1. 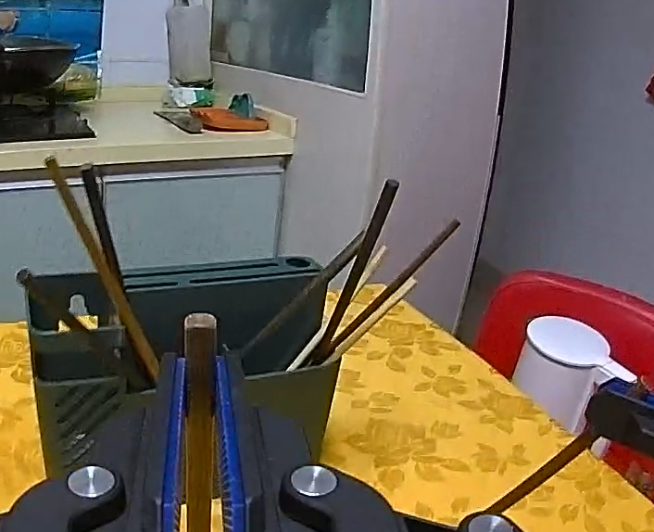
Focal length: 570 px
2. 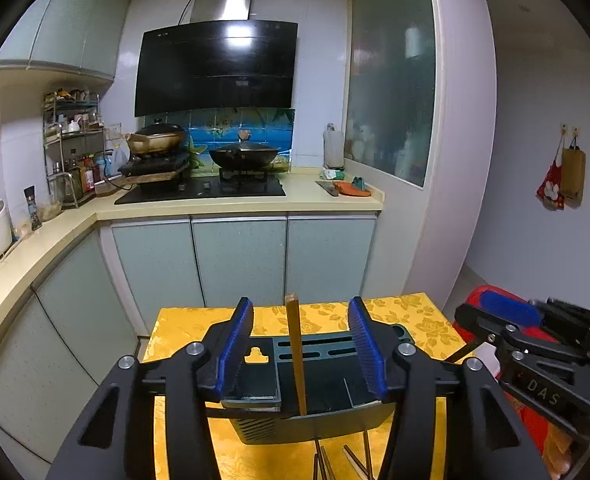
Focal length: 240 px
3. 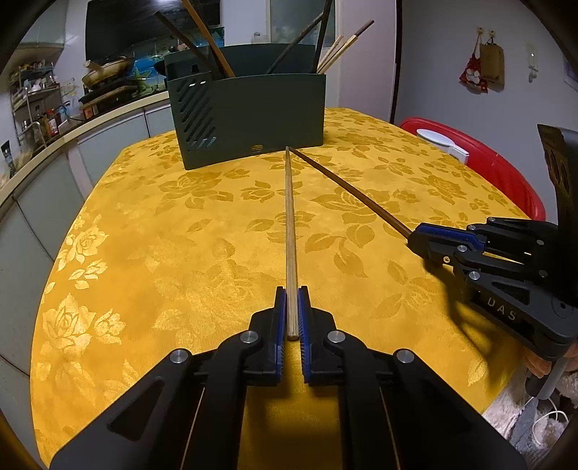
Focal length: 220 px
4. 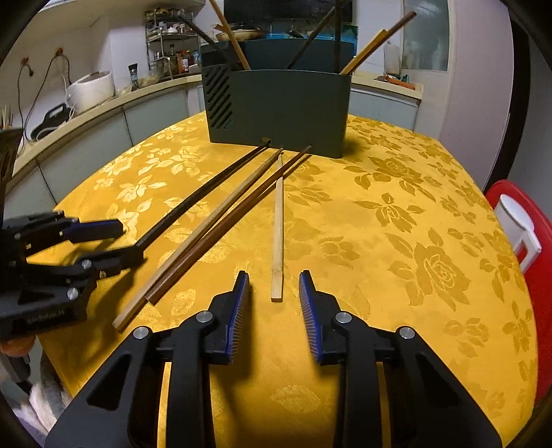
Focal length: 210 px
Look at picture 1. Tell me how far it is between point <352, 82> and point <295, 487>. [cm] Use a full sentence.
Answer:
The 3D distance between point <352, 82> and point <295, 487> comes to 97.0 centimetres.
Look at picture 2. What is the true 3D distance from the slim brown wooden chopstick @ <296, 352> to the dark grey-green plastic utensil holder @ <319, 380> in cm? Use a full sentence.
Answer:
The direct distance between the slim brown wooden chopstick @ <296, 352> and the dark grey-green plastic utensil holder @ <319, 380> works out to 12.9 centimetres.
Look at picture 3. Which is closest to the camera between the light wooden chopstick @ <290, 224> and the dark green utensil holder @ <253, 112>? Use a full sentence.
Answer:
Comparing the light wooden chopstick @ <290, 224> and the dark green utensil holder @ <253, 112>, the smaller distance from the camera belongs to the light wooden chopstick.
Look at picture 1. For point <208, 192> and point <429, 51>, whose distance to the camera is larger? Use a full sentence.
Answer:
Ranking point <208, 192> and point <429, 51> by depth, the farther comes out as point <208, 192>.
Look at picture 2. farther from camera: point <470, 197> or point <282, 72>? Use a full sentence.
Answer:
Of point <470, 197> and point <282, 72>, the camera is farther from point <282, 72>.
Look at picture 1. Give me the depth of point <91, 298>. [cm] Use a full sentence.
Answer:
The distance between the lens and point <91, 298> is 36.8 centimetres.
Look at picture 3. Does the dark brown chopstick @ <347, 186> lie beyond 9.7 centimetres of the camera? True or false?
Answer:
True
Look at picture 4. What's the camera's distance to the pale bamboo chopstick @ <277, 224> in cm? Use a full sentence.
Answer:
In camera coordinates, the pale bamboo chopstick @ <277, 224> has a depth of 16.8 centimetres.
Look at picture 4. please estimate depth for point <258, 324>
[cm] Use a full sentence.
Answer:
From the look of it, point <258, 324> is 11.2 centimetres from the camera.
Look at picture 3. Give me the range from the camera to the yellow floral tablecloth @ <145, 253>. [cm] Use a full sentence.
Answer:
Along the camera's viewing axis, the yellow floral tablecloth @ <145, 253> is 16.1 centimetres out.
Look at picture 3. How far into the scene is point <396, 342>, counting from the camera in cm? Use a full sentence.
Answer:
Point <396, 342> sits 10.7 centimetres from the camera.
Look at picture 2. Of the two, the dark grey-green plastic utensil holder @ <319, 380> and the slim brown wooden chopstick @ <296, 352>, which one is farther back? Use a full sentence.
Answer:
Between the dark grey-green plastic utensil holder @ <319, 380> and the slim brown wooden chopstick @ <296, 352>, the greater distance from the camera belongs to the dark grey-green plastic utensil holder.
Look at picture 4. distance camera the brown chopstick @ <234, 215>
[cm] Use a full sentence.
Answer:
The depth of the brown chopstick @ <234, 215> is 17.6 centimetres.
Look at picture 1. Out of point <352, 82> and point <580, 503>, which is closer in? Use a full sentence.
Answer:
Between point <352, 82> and point <580, 503>, the one more in the foreground is point <580, 503>.
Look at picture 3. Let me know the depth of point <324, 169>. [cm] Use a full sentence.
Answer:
The picture puts point <324, 169> at a depth of 25.5 centimetres.
